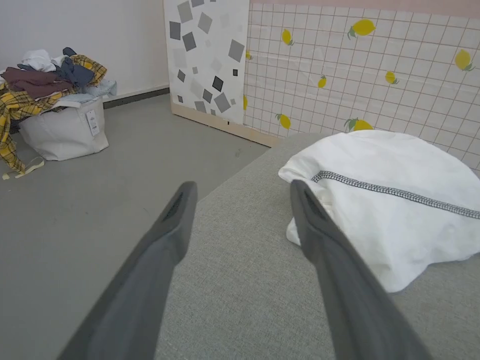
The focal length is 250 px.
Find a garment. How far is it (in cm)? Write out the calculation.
Position in the image: (38, 83)
Endpoints: (34, 98), (38, 71)
Size in the image = sqrt((38 - 34)**2 + (98 - 71)**2) = 27 px
Real size ~ 11.2 cm
Distance = focal length * real size / size in the image = 250 * 11.2 / 27 = 103.7 cm
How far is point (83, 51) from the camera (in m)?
1.51
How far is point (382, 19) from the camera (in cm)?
80.3
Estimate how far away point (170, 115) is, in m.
1.71
